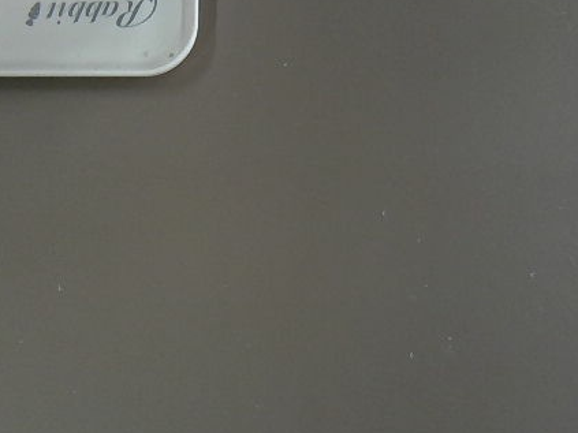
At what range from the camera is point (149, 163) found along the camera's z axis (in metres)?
0.403

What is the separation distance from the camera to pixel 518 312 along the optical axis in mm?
390

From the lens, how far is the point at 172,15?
0.401 m

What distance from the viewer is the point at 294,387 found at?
392mm

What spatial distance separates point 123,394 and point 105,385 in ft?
0.041

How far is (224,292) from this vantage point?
0.397 meters

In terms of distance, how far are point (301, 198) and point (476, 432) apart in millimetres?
174

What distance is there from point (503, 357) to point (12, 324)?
0.305 metres

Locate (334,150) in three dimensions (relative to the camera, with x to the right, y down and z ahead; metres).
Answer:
(0.028, -0.041, 0.399)

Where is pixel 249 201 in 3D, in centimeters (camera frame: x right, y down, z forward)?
(-2.5, -0.9, 39.9)

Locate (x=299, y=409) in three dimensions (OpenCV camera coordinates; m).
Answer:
(0.006, 0.118, 0.391)

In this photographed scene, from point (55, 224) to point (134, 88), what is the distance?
0.335 ft

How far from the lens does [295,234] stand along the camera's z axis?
15.64 inches

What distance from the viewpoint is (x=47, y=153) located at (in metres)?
0.406

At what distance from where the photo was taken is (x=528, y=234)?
1.288 feet

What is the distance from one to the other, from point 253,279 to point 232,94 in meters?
0.118

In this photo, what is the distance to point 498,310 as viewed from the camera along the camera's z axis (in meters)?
0.391

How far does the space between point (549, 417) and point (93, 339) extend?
0.920ft
